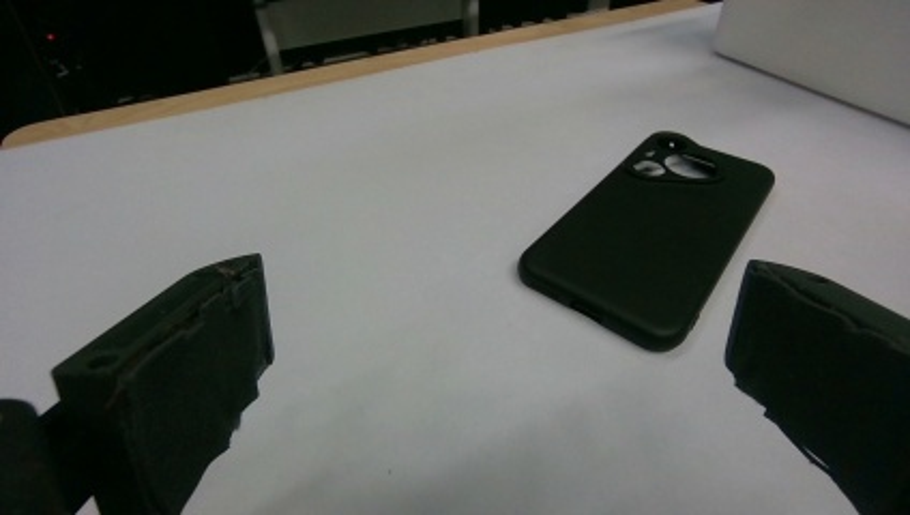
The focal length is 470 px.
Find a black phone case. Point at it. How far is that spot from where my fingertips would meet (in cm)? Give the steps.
Where the fingertips would meet: pixel (497, 284), depth ≈ 11.2 cm
Black phone case: pixel (627, 262), depth ≈ 21.0 cm
Ahead = object depth − fingertip depth = 21.0 − 11.2 = 9.8 cm
Right of the fingertips ≈ 6.8 cm
Down from the fingertips ≈ -0.4 cm
Total distance = √(ahead² + right² + down²) = √(9.8² + 6.8² + (-0.4)²) = 11.9 cm
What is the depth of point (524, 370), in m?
0.18
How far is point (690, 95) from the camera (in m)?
0.37
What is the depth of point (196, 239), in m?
0.24
